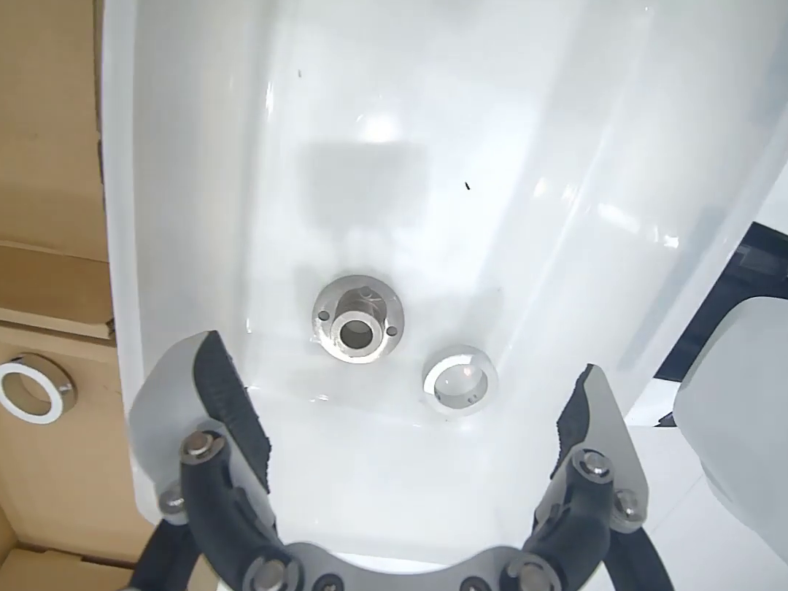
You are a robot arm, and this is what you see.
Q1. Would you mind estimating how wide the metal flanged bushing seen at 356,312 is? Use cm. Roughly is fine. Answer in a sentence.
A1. The span of the metal flanged bushing seen at 356,312 from edge to edge is 5cm.

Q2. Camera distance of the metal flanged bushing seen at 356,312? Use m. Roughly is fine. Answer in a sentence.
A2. The metal flanged bushing seen at 356,312 lies at roughly 0.19m from the camera.

